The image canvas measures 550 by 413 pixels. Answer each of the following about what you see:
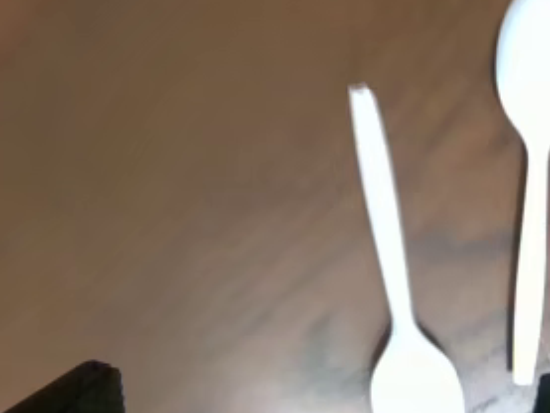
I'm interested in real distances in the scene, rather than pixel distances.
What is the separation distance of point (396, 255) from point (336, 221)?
0.029m

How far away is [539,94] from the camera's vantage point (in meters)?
0.254

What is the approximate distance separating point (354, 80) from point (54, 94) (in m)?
0.125

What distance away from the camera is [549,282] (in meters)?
0.267

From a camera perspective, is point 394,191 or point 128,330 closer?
point 394,191

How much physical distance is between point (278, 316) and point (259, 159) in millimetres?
68

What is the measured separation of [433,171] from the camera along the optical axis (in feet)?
0.869

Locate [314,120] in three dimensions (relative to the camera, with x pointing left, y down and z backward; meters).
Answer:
(-0.017, -0.036, -0.266)

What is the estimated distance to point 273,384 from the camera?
0.286 meters

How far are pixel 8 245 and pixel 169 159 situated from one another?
0.263 ft

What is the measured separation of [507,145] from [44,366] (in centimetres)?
22.2

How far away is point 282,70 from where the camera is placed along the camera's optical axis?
0.868 feet

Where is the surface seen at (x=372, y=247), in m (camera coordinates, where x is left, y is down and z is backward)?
(-0.042, 0.017, -0.272)

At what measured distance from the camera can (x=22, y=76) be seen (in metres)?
0.275

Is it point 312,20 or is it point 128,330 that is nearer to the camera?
point 312,20

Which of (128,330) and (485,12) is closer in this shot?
(485,12)

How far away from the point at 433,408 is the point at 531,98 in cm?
13.7

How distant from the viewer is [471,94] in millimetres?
258

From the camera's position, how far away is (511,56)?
0.831 feet

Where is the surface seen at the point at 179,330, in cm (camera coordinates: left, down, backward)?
(4.0, 5.4, -28.6)

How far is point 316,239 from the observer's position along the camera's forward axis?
274 millimetres
